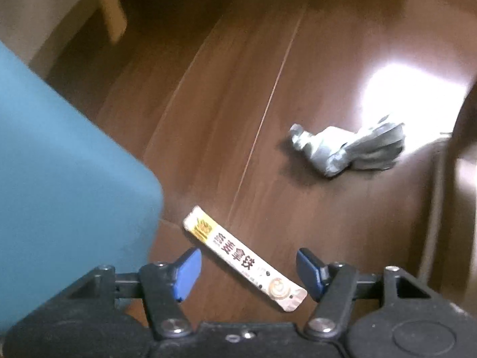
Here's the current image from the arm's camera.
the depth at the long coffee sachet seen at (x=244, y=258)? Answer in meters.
0.25 m
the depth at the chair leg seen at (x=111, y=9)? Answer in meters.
0.37 m
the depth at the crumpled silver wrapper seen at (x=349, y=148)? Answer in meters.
0.26 m
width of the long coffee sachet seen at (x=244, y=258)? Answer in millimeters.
28 mm
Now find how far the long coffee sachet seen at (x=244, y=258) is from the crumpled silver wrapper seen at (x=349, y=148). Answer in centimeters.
16 cm
